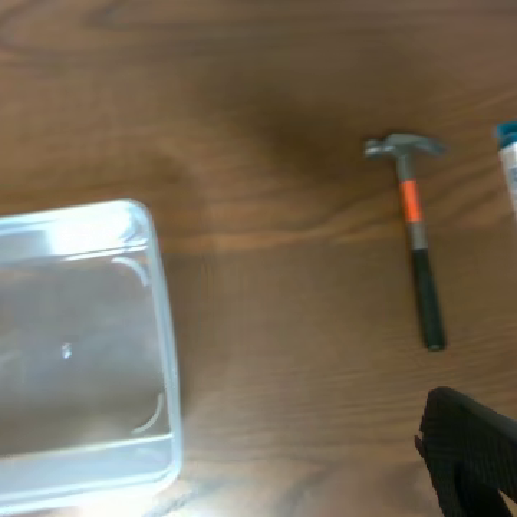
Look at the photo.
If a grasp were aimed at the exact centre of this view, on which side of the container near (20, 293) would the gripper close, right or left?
right
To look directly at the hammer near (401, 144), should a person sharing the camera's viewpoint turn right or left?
right
